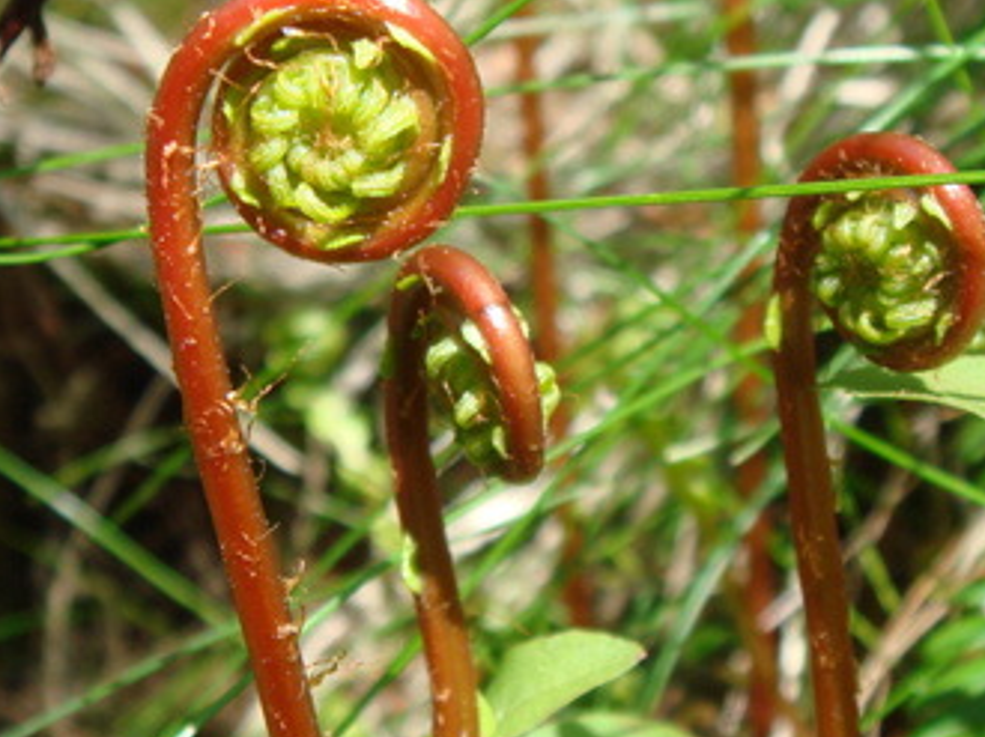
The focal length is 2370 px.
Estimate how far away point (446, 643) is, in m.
0.215
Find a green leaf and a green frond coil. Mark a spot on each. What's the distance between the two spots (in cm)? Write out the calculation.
Green leaf: pixel (553, 678), depth: about 21.9 cm
Green frond coil: pixel (885, 267), depth: about 20.8 cm
Difference in the image plane: about 4.8 cm
Depth difference = 21.9 - 20.8 = 1.1 cm
Straight-line distance = sqrt(difference in the image plane^2 + depth difference^2) = sqrt(4.8^2 + 1.1^2) = 4.9 cm
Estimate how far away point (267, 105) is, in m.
0.199
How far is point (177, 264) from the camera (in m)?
0.202
